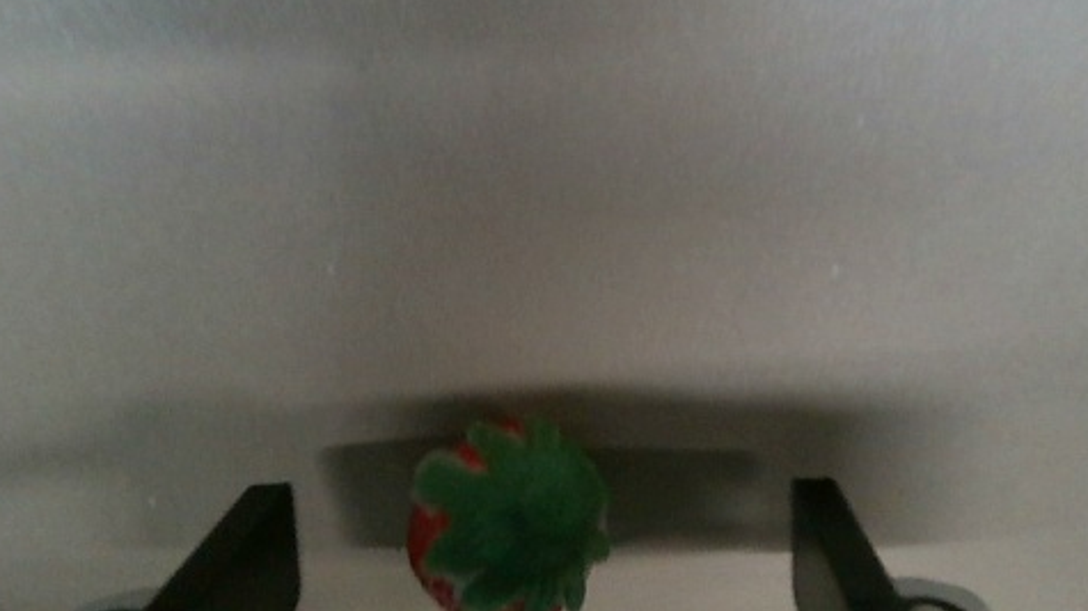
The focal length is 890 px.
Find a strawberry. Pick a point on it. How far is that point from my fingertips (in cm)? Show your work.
Where the fingertips would meet: at (545, 499), depth ≈ 16.4 cm
Strawberry: at (502, 541), depth ≈ 13.5 cm
Forward = object depth − fingertip depth = 13.5 − 16.4 = -2.9 cm
Right of the fingertips ≈ -0.5 cm
Down from the fingertips ≈ -0.4 cm
Straight-line distance = √(forward² + right² + down²) = √((-2.9)² + (-0.5)² + (-0.4)²) = 3.0 cm
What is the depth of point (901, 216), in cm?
13.7
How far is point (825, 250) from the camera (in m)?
0.139
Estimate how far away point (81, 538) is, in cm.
15.9
